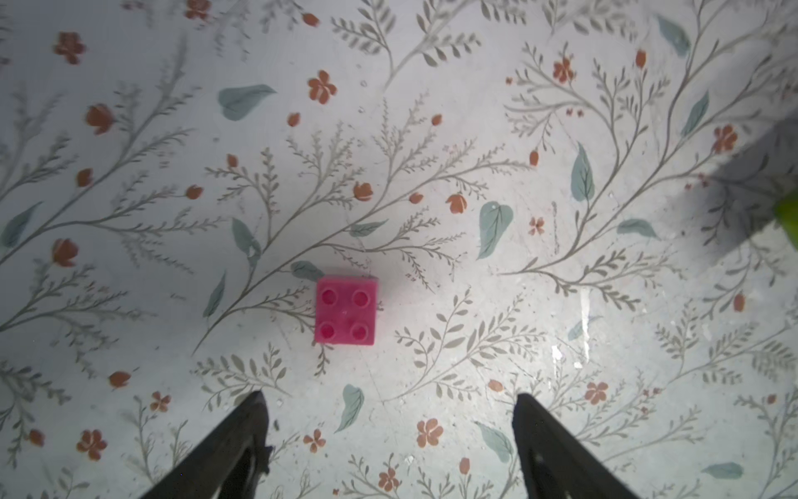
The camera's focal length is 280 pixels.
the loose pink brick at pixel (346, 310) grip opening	0.032 meters
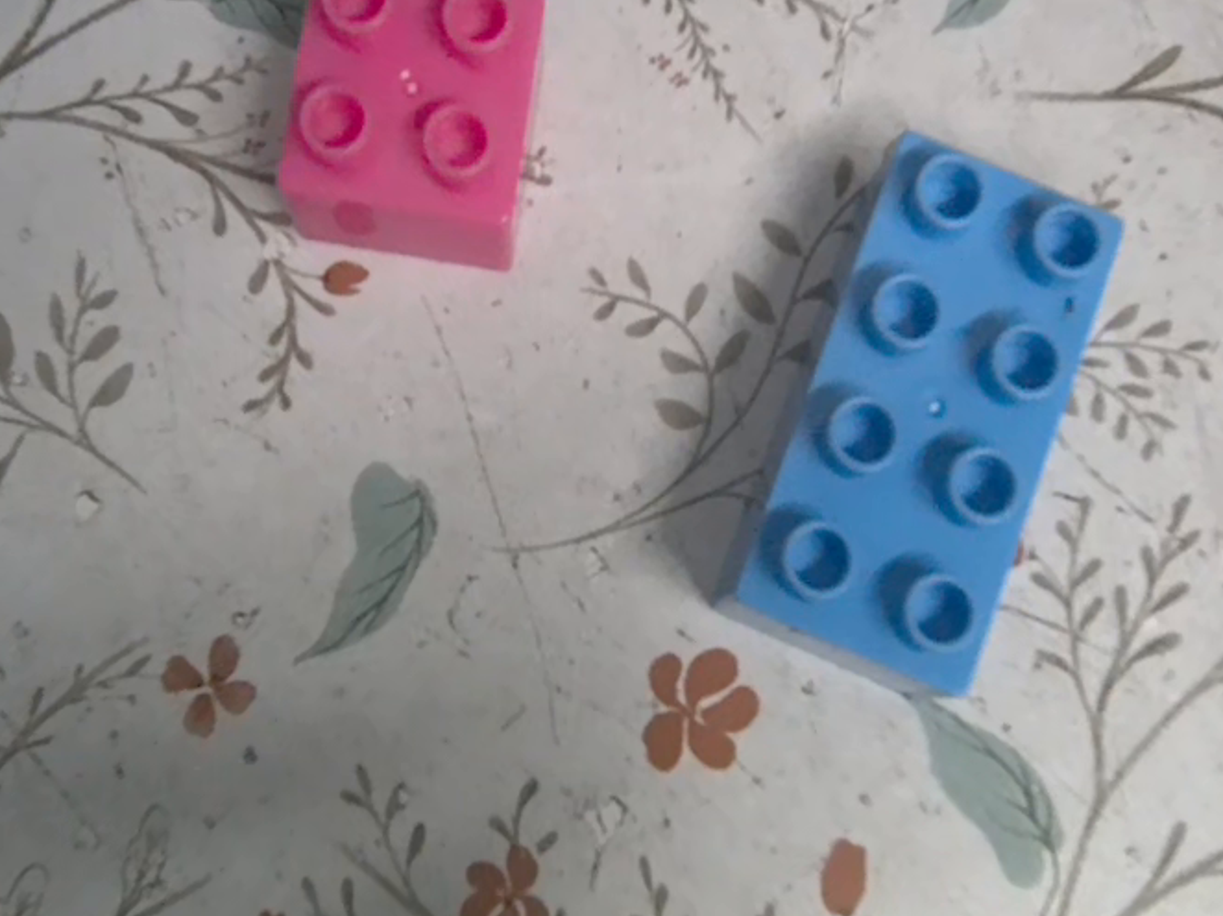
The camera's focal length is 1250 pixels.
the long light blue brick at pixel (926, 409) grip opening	0.032 meters
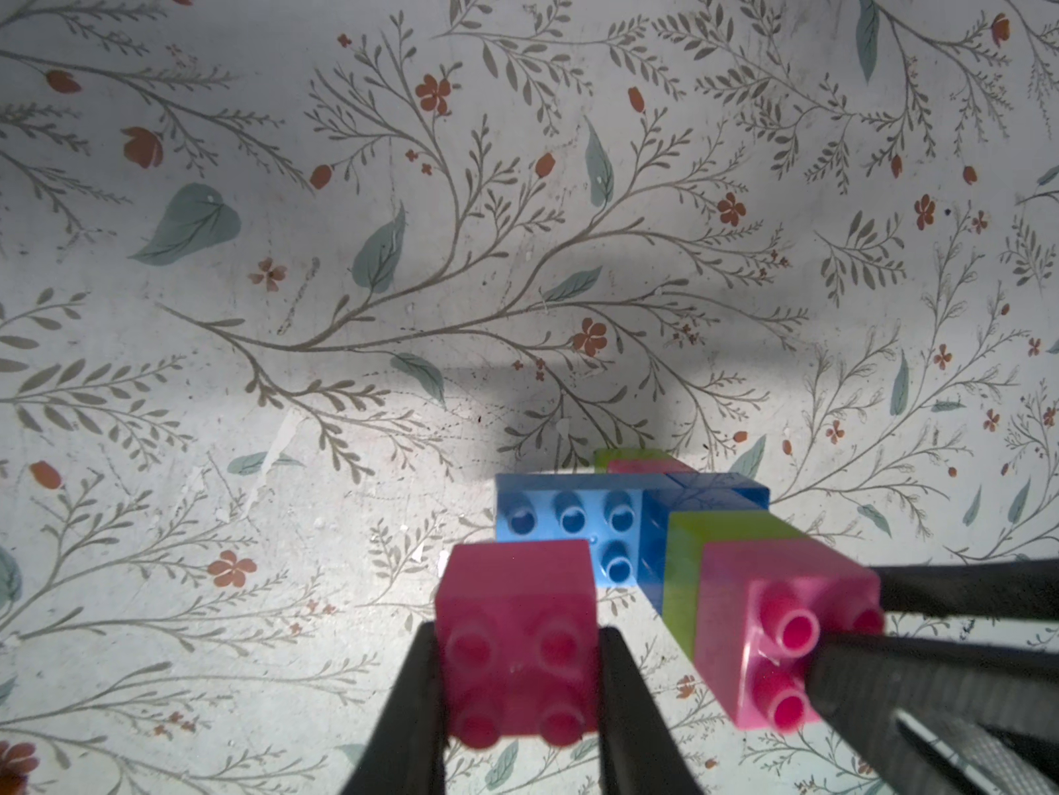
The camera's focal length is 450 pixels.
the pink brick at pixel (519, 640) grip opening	0.029 meters
